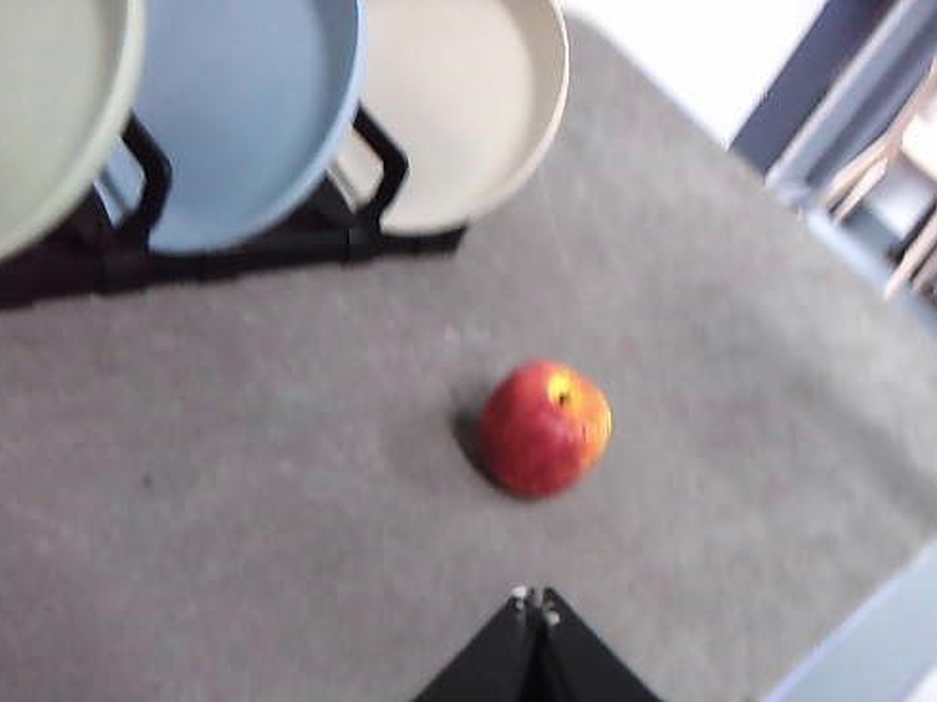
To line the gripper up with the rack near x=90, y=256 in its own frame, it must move 5 millimeters up.
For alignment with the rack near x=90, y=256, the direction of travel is left.
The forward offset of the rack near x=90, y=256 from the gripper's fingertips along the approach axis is 348 millimeters.
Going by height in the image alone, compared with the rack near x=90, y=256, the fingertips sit lower.
